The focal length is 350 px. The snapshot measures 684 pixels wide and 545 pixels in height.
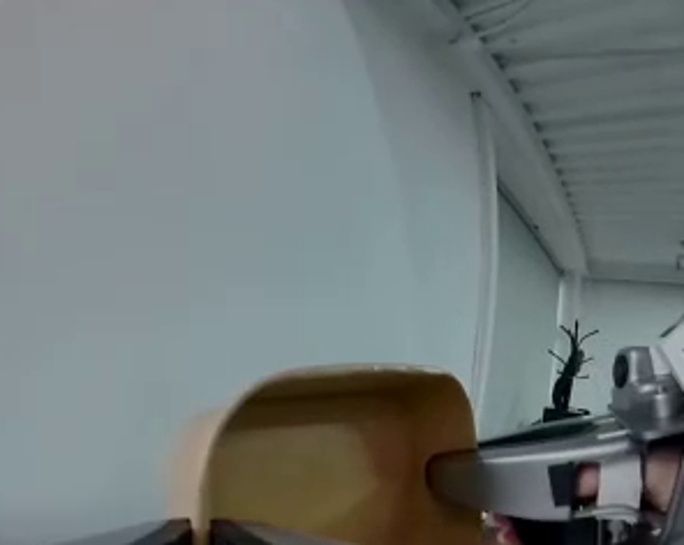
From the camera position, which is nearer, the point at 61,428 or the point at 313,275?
the point at 61,428

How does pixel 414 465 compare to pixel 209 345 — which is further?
pixel 209 345

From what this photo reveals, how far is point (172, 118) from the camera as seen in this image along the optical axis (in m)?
0.569

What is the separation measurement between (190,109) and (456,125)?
4.230 ft

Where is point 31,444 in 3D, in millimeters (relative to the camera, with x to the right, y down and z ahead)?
(-436, 245, 322)

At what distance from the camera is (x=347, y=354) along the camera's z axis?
0.900 meters

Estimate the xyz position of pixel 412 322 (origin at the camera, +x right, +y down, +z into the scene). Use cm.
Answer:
(22.6, 15.3, 116.7)

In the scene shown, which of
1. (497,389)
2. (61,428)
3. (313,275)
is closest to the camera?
(61,428)

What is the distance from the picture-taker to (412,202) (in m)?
1.197

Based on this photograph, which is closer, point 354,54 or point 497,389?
point 354,54

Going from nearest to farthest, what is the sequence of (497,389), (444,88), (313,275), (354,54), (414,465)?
(414,465)
(313,275)
(354,54)
(444,88)
(497,389)

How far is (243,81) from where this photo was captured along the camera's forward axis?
0.705 m

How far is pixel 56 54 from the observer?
41.3 cm

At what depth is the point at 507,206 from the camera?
2682 mm

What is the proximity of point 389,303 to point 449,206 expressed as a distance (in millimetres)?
578

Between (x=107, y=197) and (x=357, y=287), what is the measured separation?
2.093ft

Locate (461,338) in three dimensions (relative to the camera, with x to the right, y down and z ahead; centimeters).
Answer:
(49.5, 25.4, 149.9)

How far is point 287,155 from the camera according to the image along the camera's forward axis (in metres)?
0.778

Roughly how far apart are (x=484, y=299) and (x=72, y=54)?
1702mm

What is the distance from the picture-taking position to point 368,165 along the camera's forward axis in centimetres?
101.7

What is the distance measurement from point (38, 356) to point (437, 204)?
1.308 metres

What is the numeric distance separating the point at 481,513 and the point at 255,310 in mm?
568

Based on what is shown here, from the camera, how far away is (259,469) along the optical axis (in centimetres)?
12.7
